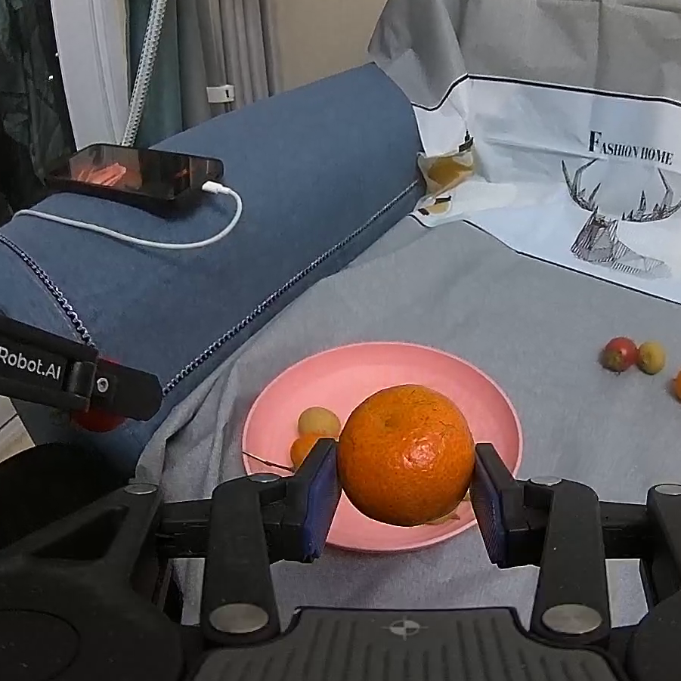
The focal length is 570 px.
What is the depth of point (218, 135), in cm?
52.8
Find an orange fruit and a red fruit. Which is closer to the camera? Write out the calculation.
Orange fruit: at (405, 455), depth: about 12.4 cm
Red fruit: at (620, 356), depth: about 48.2 cm
Comparison: 12.4 < 48.2
Answer: orange fruit
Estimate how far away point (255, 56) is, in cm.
102.9
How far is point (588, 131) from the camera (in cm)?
70.5
